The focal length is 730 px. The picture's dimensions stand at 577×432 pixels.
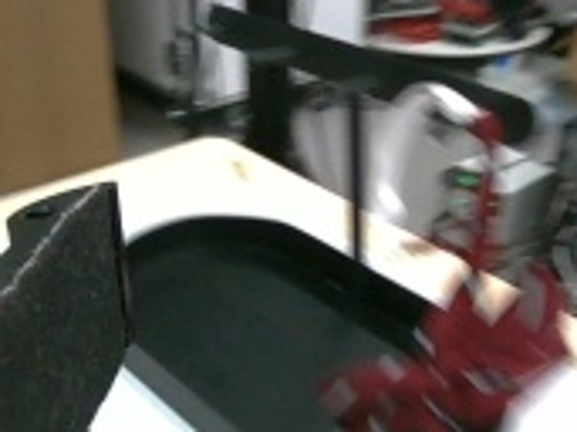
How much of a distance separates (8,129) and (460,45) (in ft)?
5.487

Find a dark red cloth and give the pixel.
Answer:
[440, 359]

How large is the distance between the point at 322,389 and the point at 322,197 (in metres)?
0.264

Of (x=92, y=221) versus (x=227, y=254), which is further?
(x=227, y=254)

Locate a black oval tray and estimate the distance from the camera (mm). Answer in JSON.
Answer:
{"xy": [187, 345], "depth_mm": 469}

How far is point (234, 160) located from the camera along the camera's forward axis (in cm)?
73.4

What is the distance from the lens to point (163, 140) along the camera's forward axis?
228.5 cm

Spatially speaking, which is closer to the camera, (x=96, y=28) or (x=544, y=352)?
(x=544, y=352)

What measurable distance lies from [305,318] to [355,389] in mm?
101

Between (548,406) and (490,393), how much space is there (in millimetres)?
76

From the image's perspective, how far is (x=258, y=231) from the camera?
55.0 cm

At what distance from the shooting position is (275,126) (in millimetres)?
1525

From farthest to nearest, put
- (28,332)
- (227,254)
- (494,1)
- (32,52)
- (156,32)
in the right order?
(494,1) > (156,32) > (32,52) > (227,254) > (28,332)

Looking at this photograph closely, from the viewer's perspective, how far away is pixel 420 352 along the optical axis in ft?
1.497

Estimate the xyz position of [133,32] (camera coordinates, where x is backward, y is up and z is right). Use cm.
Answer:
(-241.2, 60.1, -50.1)

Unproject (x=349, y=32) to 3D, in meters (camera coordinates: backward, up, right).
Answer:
(-2.623, 0.666, 0.223)

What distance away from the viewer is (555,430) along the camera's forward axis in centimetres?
40.2

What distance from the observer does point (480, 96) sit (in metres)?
0.320

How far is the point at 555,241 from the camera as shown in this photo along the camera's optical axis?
165.6 centimetres
